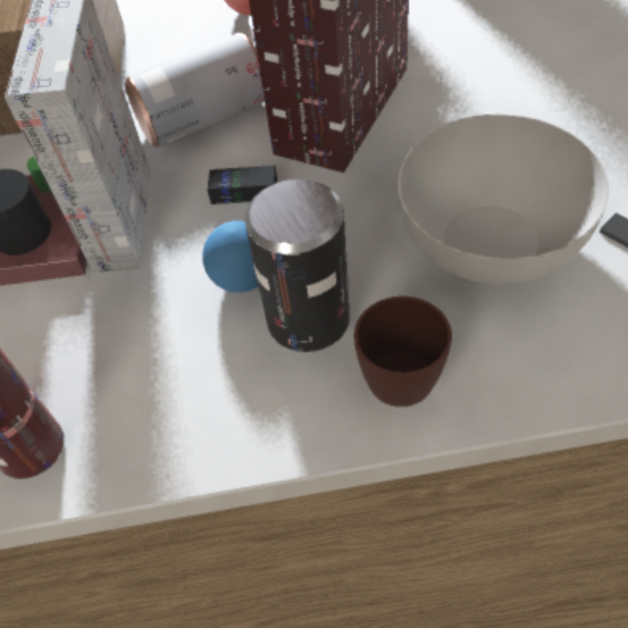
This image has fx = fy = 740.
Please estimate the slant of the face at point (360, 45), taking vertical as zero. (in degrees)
0 degrees.

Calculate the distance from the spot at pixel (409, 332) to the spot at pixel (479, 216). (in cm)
14.6 cm.

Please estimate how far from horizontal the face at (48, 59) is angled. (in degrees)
0 degrees.

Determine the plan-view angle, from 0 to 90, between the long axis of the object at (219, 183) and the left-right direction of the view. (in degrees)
0 degrees.

